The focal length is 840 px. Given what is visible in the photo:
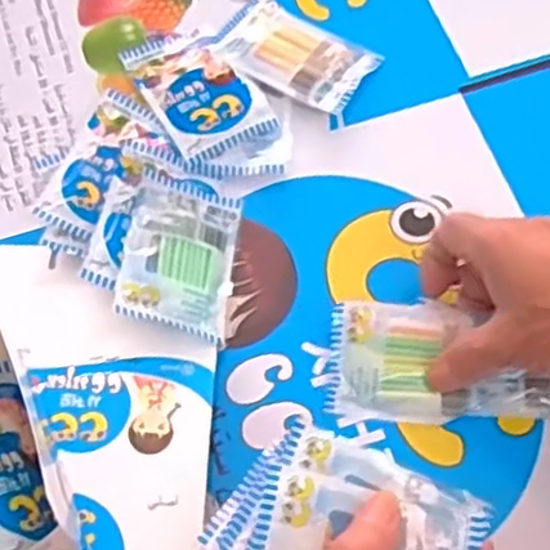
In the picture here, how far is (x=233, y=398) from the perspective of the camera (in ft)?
1.54

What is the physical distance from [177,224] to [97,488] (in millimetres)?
160

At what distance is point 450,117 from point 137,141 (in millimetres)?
201

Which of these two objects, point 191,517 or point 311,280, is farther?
point 311,280

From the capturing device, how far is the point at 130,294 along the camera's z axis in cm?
45.2

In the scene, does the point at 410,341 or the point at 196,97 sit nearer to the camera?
the point at 410,341

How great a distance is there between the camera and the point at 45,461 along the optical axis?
16.43 inches

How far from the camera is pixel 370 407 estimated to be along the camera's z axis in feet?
1.53

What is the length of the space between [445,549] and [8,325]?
26.4cm

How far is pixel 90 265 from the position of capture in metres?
0.47

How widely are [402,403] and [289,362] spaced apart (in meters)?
0.07

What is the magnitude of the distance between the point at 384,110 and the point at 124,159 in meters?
0.17

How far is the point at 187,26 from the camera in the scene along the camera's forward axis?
1.890ft

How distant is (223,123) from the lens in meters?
0.53

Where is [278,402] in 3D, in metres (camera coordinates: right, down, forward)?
(0.002, 0.072, 0.470)

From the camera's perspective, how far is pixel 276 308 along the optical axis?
49.4cm

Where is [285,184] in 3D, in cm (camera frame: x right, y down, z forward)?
(0.6, -5.6, 52.7)

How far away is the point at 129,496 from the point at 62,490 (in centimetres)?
3.4

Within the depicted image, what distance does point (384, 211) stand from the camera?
52.3cm

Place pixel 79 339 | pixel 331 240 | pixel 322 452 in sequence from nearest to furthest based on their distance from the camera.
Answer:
pixel 322 452 → pixel 79 339 → pixel 331 240

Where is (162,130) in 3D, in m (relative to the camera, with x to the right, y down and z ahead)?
(-0.071, -0.091, 0.530)

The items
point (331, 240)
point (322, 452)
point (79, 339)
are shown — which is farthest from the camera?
point (331, 240)

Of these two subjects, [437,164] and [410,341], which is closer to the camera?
[410,341]
